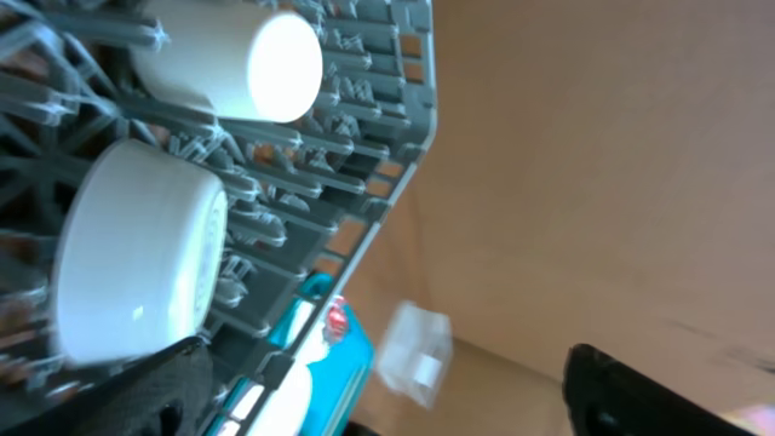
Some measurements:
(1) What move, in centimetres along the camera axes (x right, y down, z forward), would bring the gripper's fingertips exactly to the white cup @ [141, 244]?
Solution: (-11.4, -2.2, 8.6)
